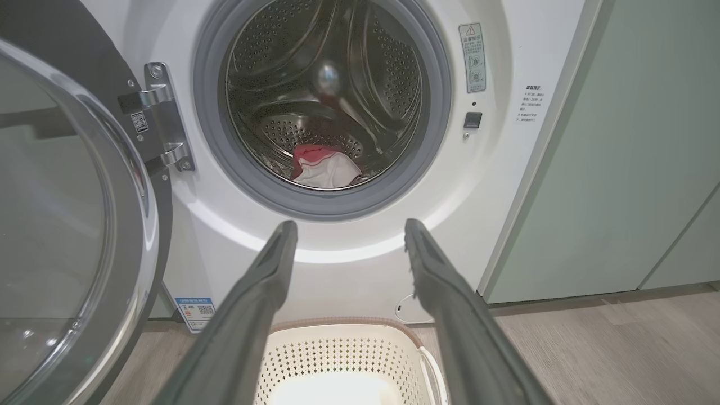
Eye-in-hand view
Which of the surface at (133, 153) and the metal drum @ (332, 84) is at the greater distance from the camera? The metal drum @ (332, 84)
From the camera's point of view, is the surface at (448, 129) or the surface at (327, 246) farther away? The surface at (327, 246)
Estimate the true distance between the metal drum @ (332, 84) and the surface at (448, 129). 37.5 cm
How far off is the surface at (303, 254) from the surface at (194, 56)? 32.9 cm
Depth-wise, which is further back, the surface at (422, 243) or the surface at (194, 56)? The surface at (194, 56)
